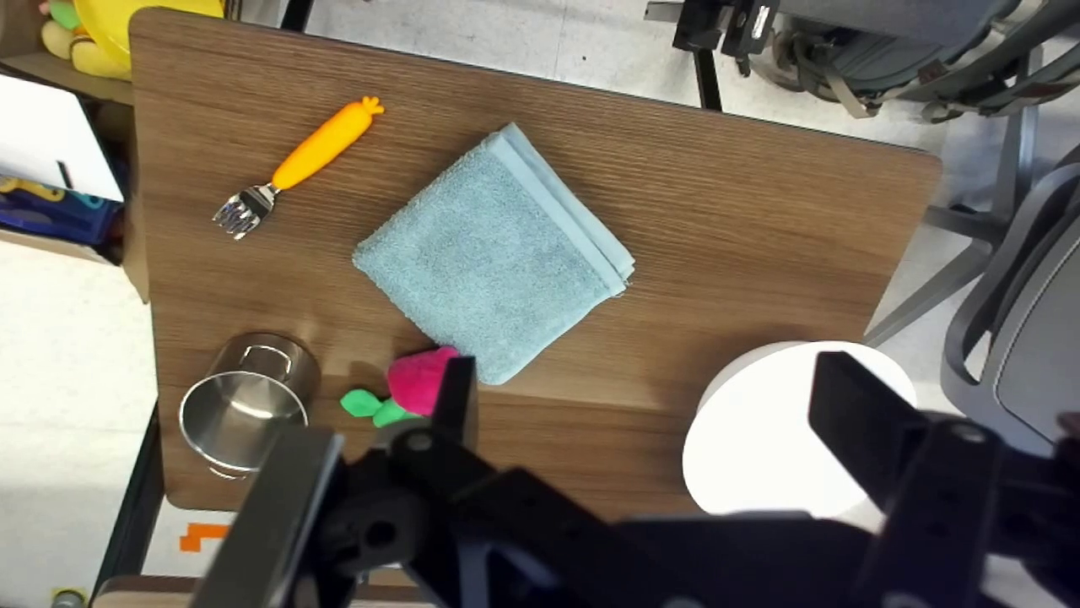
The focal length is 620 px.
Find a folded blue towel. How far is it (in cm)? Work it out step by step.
Pixel: (494, 253)
Opposite edges: (421, 330), (573, 194)
Size in pixels = √((573 - 421)² + (330 - 194)²) = 204 px
Actual size ≈ 17.0 cm
Depth = focal length × actual size / size in pixels = 620 × 17.0 / 204 = 51.7 cm
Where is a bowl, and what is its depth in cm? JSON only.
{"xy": [751, 447], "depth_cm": 60.0}
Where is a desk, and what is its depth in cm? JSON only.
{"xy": [760, 219], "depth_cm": 52.1}
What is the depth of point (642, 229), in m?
0.514
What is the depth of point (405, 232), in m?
0.479
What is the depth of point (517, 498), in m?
0.091
